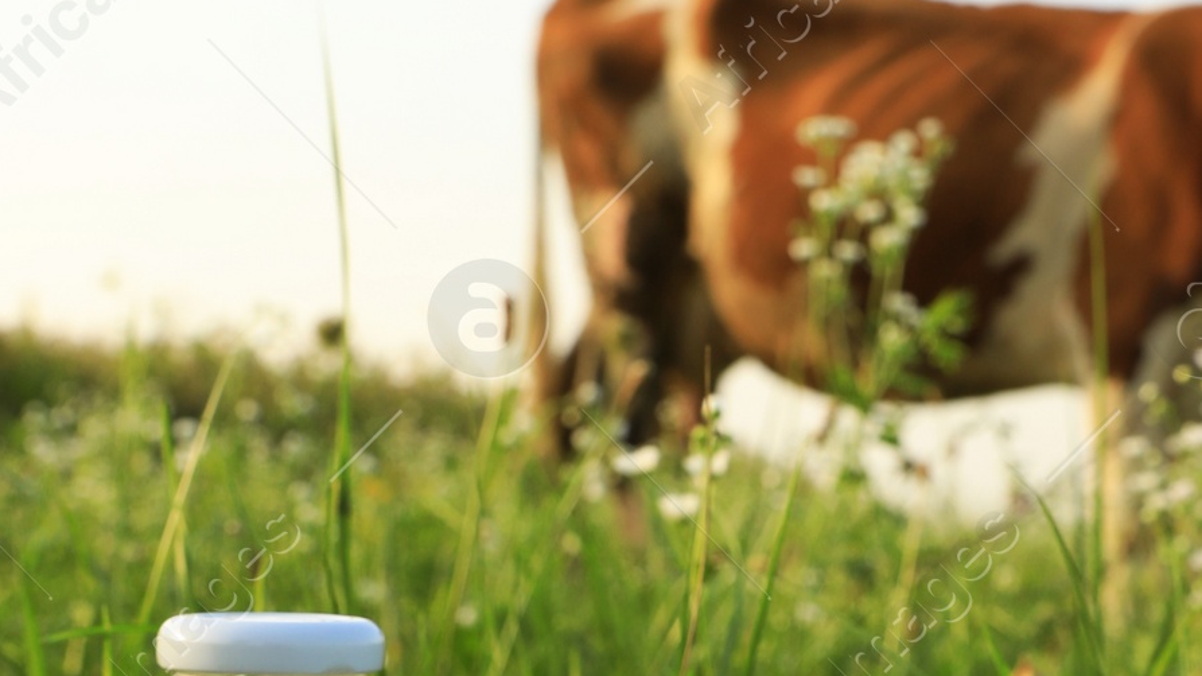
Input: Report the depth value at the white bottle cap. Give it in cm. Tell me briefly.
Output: It's about 51.6 centimetres away.
